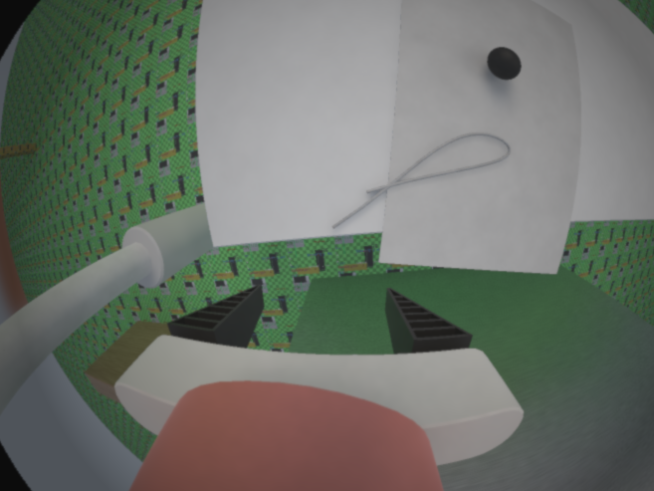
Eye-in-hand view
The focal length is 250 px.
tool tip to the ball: 282 millimetres
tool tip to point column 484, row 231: 211 millimetres
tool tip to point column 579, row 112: 409 millimetres
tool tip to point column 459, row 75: 264 millimetres
